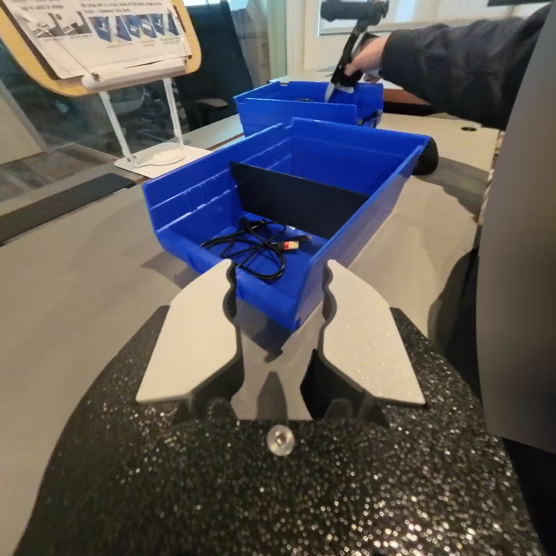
Which is farther away in this picture, point [24, 496] or the black divider at [298, 197]? -> The farther one is the black divider at [298, 197].
Which is farther away in this picture, point [29, 181] or the grey bench at [75, 270]? -> The farther one is point [29, 181].
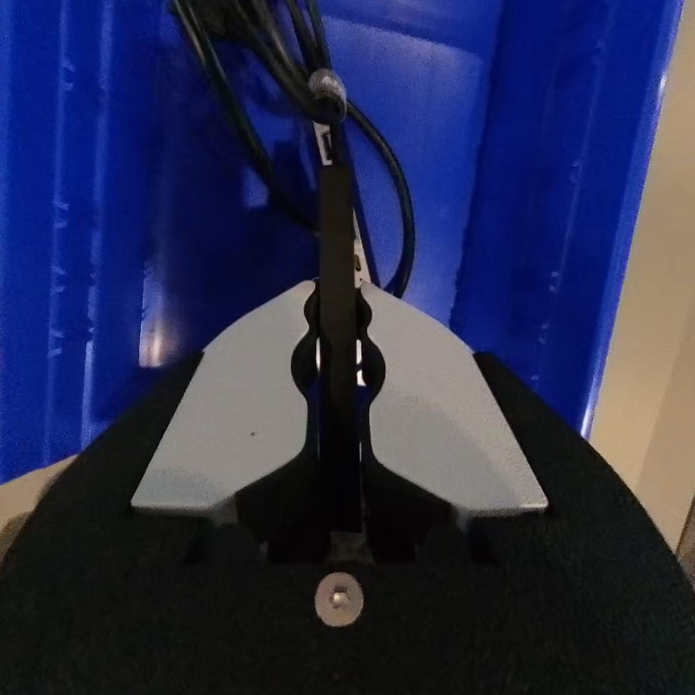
Which is farther away in this picture, point [513, 605] or the blue bin at [65, 149]? -> The farther one is the blue bin at [65, 149].
Which is farther away in this picture, point [322, 212] or point [237, 80]? -> The farther one is point [237, 80].
